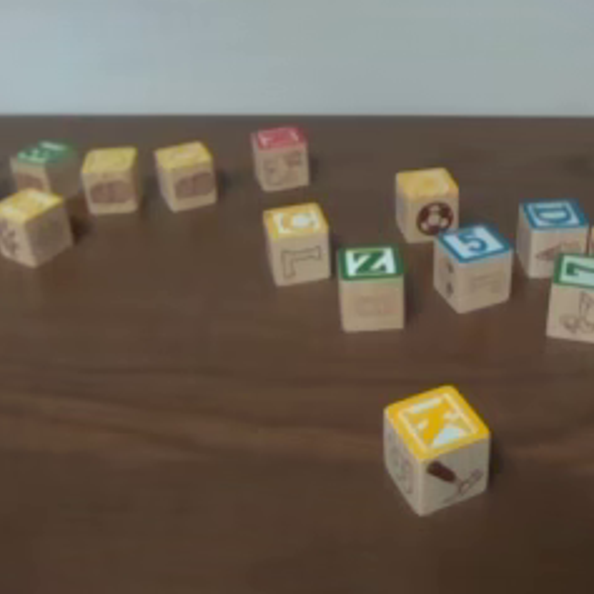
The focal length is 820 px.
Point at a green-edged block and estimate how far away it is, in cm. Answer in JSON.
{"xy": [582, 269], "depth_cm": 38.2}
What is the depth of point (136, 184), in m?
0.500
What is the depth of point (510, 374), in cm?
36.6
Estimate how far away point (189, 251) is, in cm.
46.2
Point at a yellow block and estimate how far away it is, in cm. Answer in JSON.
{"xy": [437, 422], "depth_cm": 30.0}
